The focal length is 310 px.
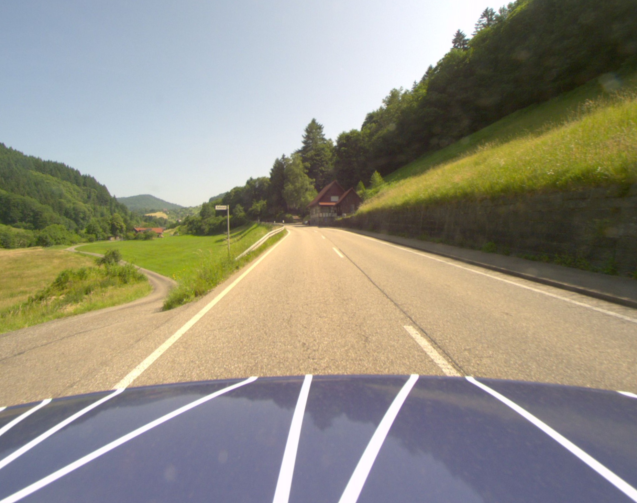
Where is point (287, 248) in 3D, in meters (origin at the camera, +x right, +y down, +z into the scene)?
(-1.70, -0.21, 17.29)

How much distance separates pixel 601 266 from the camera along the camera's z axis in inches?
292

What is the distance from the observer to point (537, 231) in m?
9.40

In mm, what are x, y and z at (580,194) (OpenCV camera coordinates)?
(6707, -1481, 8108)

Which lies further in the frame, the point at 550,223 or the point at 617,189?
the point at 550,223

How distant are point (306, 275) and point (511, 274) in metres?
5.45

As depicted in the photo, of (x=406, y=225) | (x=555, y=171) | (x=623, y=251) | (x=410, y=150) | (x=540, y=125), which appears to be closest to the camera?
(x=623, y=251)

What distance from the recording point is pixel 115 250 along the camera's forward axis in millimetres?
65753

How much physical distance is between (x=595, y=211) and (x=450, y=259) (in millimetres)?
4465

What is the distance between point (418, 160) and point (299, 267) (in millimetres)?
72068

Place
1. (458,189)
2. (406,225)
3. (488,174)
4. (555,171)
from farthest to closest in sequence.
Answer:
(406,225)
(458,189)
(488,174)
(555,171)

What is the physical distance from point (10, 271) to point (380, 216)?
6813 centimetres

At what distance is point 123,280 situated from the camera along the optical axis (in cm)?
3611

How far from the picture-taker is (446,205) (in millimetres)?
15733

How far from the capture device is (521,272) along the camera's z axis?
851cm

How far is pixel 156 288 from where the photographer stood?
2861cm

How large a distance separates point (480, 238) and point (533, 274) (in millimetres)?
4437

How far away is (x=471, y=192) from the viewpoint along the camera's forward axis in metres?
13.4

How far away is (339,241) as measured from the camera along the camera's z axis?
830 inches

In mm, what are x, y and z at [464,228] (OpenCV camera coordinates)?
(6335, -1048, 13727)

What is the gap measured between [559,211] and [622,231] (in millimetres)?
1804

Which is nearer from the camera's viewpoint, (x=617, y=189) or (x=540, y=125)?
(x=617, y=189)

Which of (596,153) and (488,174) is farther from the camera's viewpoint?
(488,174)
